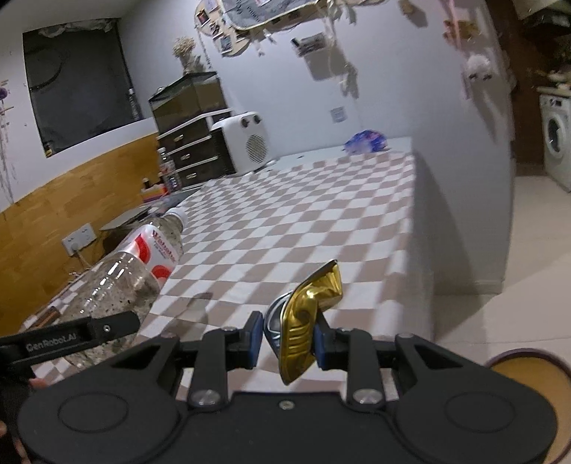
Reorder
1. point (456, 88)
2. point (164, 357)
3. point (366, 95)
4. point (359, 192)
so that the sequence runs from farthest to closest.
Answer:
point (366, 95) → point (456, 88) → point (359, 192) → point (164, 357)

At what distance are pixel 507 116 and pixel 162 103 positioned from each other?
1.43 m

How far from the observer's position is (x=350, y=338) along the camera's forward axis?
89 millimetres

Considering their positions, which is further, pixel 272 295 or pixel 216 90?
pixel 216 90

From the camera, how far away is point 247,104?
1.15 metres

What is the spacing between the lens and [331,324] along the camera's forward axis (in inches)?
9.39

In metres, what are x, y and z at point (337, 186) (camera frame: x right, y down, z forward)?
(0.111, -0.098, 0.581)

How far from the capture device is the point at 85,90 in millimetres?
1071

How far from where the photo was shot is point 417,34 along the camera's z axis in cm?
71.1

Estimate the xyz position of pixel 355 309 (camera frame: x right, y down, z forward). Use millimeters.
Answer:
(65, 71, 245)

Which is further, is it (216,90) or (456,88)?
(216,90)

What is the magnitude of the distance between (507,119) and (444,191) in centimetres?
40.4

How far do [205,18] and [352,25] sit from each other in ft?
2.26

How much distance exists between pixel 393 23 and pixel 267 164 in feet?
2.44

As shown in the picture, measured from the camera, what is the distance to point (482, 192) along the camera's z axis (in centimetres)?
87.9

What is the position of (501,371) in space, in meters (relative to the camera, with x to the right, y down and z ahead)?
(0.391, 0.244, 0.336)

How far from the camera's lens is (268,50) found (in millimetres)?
977

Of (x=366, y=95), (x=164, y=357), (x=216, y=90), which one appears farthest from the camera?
(x=216, y=90)

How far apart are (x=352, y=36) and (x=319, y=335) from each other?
107.8 centimetres

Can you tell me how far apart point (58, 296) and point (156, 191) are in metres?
0.85

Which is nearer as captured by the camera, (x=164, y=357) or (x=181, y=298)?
(x=164, y=357)

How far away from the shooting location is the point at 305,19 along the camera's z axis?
0.85 metres

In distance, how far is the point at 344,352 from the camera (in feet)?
0.29
